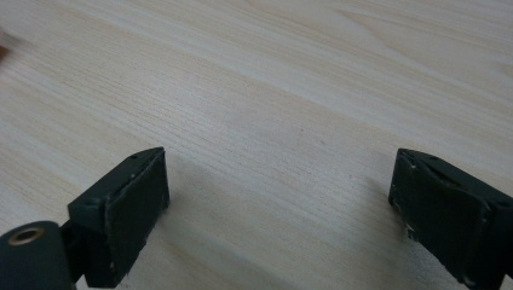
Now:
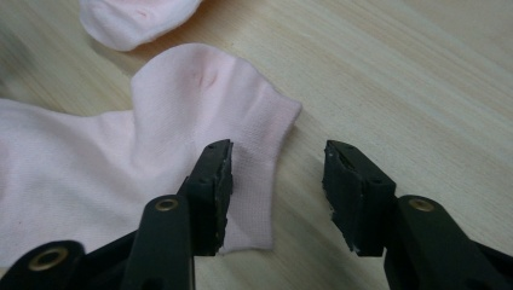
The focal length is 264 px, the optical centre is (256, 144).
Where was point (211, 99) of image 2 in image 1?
out of view
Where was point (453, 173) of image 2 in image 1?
[140, 61]
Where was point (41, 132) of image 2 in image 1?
out of view
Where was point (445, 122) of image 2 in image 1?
[141, 32]
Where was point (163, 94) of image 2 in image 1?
out of view
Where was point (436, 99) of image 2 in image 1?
[136, 20]
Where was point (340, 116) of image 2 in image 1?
[58, 41]
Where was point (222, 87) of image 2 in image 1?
out of view
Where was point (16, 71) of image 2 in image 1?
out of view
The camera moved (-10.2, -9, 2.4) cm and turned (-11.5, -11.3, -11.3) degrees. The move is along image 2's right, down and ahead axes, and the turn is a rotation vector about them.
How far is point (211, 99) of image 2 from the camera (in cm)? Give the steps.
Same point in image 1: out of view, so can't triangulate
Depth by eye ≈ 12.3 cm
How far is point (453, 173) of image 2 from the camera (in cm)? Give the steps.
Same point in image 1: (140, 61)
Lens distortion: small
Corrected for the turn = (140, 61) rotated by (11.5, 11.3, 11.3) degrees = (214, -12)
Parallax in x = 214 − 453 = -239 px
Pixels from centre = 214 − 256 = -42 px
Depth = (focal length × move right − pixels from centre × move ahead) / parallax = (264 × (-10.2) − (-42) × 2.4) / (-239) = (-2692.8 − (-100.8)) / (-239) = -2592 / (-239) = 10.8 cm
